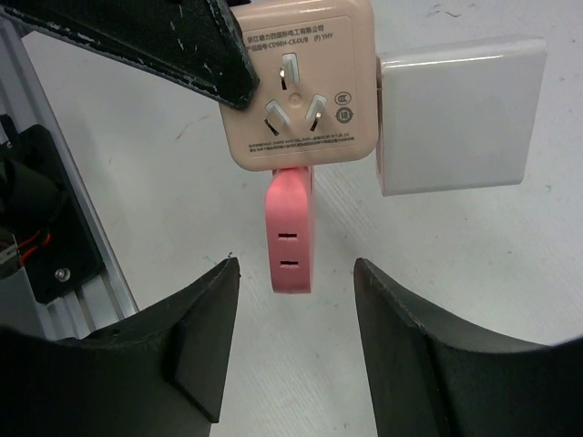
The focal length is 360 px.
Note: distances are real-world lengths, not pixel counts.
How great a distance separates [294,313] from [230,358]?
2.69 inches

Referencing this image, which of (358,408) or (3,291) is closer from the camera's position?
(358,408)

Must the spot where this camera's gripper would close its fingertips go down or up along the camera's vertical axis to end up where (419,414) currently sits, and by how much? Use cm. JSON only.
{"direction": "down", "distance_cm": 2.0}

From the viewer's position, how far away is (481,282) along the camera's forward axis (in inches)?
11.72

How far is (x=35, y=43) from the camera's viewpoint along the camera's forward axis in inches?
17.81

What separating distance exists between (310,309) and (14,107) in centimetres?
42.8

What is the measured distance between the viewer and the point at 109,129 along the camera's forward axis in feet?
1.306

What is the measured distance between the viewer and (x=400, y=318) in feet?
0.278

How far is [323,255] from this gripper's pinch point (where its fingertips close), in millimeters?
176

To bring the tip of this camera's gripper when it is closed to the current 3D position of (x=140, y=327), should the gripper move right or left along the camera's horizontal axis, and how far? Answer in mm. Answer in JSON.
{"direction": "left", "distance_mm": 33}

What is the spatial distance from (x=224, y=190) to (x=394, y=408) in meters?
0.297

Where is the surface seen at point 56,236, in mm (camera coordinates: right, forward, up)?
(-244, 356, -12)

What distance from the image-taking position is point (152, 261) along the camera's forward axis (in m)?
0.347

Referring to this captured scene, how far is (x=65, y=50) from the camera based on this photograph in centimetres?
44.2

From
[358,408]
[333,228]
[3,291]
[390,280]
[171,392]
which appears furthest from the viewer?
[3,291]

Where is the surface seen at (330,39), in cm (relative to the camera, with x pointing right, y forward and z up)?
(1.0, 11.2, 5.8)

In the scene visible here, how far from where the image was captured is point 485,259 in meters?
0.302

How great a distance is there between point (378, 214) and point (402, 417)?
0.256 meters

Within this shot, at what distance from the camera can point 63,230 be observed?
0.357m

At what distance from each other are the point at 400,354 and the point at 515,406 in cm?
3.7

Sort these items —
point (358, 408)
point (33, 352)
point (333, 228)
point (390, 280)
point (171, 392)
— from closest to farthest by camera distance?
point (33, 352), point (171, 392), point (390, 280), point (358, 408), point (333, 228)

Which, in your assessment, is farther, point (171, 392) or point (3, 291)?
point (3, 291)

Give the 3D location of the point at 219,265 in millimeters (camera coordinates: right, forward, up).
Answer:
(-30, 136, -16)

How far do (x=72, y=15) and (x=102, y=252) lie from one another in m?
0.297

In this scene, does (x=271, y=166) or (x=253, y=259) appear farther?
(x=253, y=259)

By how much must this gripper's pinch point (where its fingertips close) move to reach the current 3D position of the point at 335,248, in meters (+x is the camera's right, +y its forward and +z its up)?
(0.035, 0.174, -0.004)

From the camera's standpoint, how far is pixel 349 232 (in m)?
0.326
